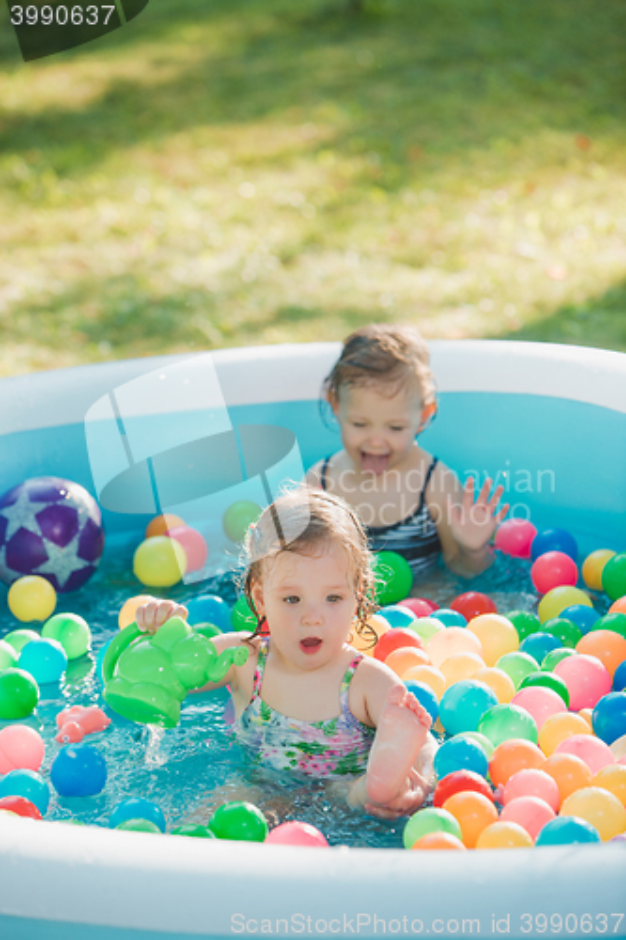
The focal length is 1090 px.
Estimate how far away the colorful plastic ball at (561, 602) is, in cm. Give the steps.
Edge pixels: (537, 610), (588, 593)
Real span ~ 13.6 cm
Span in the image = sqrt((588 - 537)**2 + (610 - 593)**2) = 54 px
Depth = focal length * real span / span in the image = 1090 * 13.6 / 54 = 274.5 cm
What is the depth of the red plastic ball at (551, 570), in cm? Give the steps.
Edge pixels: (530, 572), (578, 572)
Real span ~ 12.7 cm
Span in the image = 578 - 530 = 48 px
Depth = focal length * real span / span in the image = 1090 * 12.7 / 48 = 288.4 cm
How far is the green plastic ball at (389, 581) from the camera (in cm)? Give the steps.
Edge pixels: (388, 551), (388, 604)
Real span ~ 14.4 cm
Span in the image = 604 - 551 = 53 px
Depth = focal length * real span / span in the image = 1090 * 14.4 / 53 = 296.2 cm
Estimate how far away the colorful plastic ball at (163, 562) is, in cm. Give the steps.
Edge pixels: (133, 562), (187, 562)
Real span ~ 15.2 cm
Span in the image = 187 - 133 = 54 px
Depth = focal length * real span / span in the image = 1090 * 15.2 / 54 = 306.8 cm
